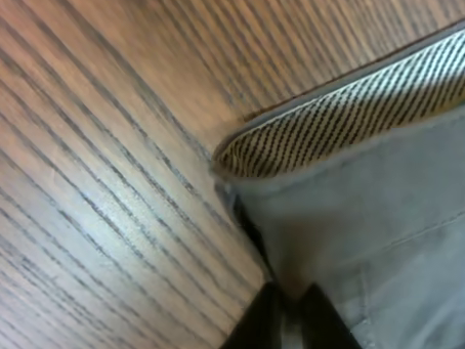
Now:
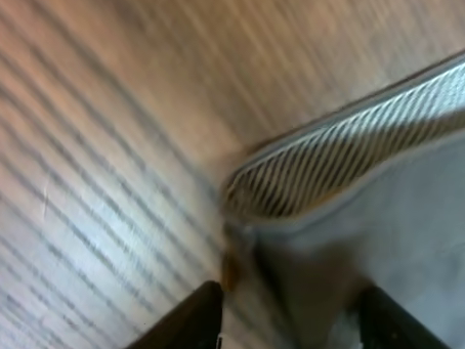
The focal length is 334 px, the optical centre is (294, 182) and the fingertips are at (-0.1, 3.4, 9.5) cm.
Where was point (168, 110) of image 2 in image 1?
[167, 83]
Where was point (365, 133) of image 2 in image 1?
[353, 103]
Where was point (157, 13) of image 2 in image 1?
out of view
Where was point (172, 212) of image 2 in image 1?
[173, 179]
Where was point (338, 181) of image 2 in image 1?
[327, 149]
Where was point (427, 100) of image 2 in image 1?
[413, 72]
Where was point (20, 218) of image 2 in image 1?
[33, 184]
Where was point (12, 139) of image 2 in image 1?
[22, 109]
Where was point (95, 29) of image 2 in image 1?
[98, 5]
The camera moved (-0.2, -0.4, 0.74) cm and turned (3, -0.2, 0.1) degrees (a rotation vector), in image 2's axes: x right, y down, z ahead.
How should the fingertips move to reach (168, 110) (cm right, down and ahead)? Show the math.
Match in image 1: (167, 83)
Lens distortion: small
Without the rotation = (167, 83) rotated by (-3, 0.2, -0.1) degrees = (170, 102)
Disparity in y = 102 - 110 = -8 px, too small to triangulate
Depth ≈ 8.7 cm
Right of the camera = (x - centre x) × depth / focal length = (168 - 294) × 8.7 / 334 = -3.3 cm
Down from the camera = (y - centre y) × depth / focal length = (110 - 182) × 8.7 / 334 = -1.9 cm
From the fingertips = (right, down, depth) - fingertips = (-3.3, -1.9, 8.7) - (-0.1, 3.4, 9.5) = (-3.2, -5.3, -0.8) cm
Between the fingers? no
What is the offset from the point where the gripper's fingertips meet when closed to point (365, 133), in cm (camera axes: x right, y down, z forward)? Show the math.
Match in image 1: (353, 103)
Lens distortion: small
Without the rotation = (353, 103) rotated by (-3, 0.2, -0.1) degrees = (353, 121)
Disparity in x = 353 - 365 = -12 px
Pixels from centre = 353 - 294 = 59 px
Depth = (focal length × move right - pixels from centre × move ahead) / disparity = (334 × (-0.2) - 59 × 0.74) / (-12) = (-66.8 - 43.66) / (-12) = -110.46 / (-12) = 9.2 cm
Right of the camera = (x - centre x) × depth / focal length = (365 - 294) × 9.2 / 334 = 2.0 cm
Down from the camera = (y - centre y) × depth / focal length = (133 - 182) × 9.2 / 334 = -1.3 cm
From the fingertips = (right, down, depth) - fingertips = (2.0, -1.3, 9.2) - (-0.1, 3.4, 9.5) = (2.1, -4.7, -0.3) cm
Between the fingers? no
